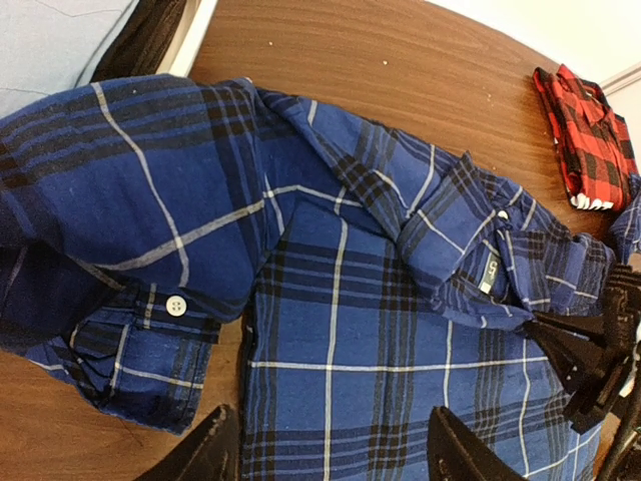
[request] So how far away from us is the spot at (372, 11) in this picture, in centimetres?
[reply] about 29.9 cm
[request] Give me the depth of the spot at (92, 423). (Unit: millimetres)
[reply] about 163 mm
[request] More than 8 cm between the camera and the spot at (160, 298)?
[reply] yes
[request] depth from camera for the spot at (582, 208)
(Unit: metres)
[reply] about 0.363 m
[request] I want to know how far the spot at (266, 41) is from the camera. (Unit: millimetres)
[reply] about 249 mm
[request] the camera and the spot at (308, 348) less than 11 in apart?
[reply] yes
